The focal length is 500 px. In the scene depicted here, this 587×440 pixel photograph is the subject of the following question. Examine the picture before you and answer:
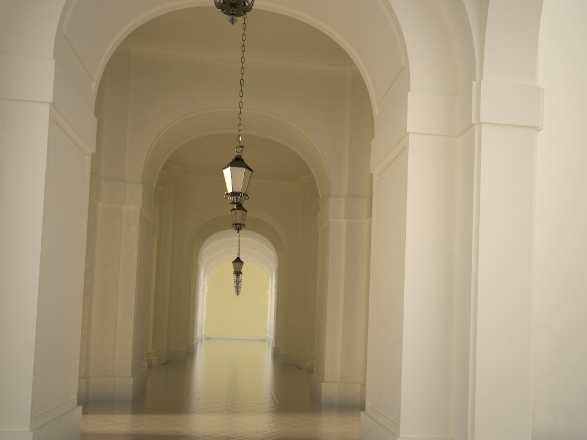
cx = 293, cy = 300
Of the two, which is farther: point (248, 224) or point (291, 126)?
point (248, 224)

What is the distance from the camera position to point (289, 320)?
1809cm

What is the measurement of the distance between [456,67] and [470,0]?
62 centimetres

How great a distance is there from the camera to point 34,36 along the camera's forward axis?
16.0 ft

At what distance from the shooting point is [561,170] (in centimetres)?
695

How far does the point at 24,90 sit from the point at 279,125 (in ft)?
19.8

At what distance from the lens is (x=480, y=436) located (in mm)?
4803

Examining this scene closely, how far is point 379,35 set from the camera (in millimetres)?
5792

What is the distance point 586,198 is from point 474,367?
12.3 ft

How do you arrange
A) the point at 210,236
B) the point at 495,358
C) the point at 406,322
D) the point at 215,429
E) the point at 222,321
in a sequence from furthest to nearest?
1. the point at 222,321
2. the point at 210,236
3. the point at 215,429
4. the point at 406,322
5. the point at 495,358

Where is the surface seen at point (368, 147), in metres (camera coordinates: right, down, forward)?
(1.46, -2.97, 9.77)

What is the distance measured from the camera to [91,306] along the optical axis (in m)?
8.96

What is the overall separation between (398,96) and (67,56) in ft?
11.8

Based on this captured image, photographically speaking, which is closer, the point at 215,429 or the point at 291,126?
the point at 215,429

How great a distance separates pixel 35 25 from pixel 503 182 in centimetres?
482

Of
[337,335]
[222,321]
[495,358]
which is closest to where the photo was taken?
[495,358]

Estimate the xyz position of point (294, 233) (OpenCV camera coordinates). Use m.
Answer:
(0.03, -2.42, 18.25)

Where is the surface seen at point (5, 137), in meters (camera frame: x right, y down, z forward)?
(-2.76, -1.56, 4.82)

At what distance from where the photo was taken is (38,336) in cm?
486

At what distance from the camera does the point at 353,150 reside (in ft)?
31.9

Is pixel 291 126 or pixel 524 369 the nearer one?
pixel 524 369

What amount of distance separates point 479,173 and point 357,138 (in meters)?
5.21

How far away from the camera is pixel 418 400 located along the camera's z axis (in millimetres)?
5157
